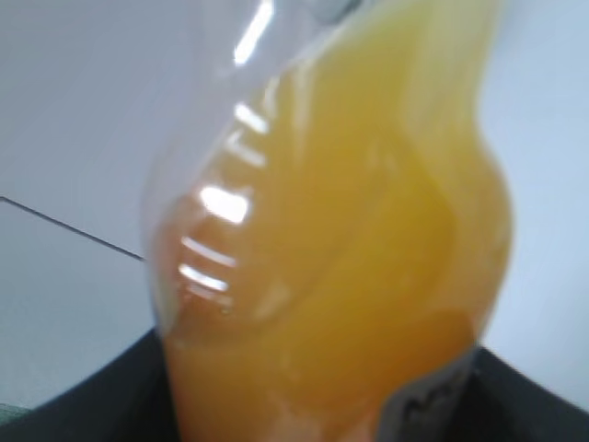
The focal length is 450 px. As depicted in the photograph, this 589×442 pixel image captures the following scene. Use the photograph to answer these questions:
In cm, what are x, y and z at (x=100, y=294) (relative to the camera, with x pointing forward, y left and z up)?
(38.8, 16.9, -7.4)

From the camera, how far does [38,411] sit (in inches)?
2.70

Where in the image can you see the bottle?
(340,239)

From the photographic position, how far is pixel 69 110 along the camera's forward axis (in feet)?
1.073

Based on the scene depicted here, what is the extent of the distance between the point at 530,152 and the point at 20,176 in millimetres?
337

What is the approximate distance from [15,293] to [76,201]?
8.6 centimetres

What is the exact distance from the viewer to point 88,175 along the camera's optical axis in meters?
0.351

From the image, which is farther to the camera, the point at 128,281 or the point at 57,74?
the point at 128,281

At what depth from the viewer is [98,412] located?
0.068 m

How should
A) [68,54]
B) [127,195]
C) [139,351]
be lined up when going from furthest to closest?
[127,195] → [68,54] → [139,351]

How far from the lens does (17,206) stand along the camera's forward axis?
0.339 m

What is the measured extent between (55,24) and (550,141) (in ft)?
1.019

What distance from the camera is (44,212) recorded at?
0.348 metres

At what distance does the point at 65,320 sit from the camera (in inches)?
14.94

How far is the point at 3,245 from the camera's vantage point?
342 mm

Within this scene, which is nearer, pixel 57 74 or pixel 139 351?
pixel 139 351

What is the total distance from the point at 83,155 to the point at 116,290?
123mm

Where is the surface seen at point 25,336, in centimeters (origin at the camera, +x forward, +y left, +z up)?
(36.9, 22.1, -10.5)
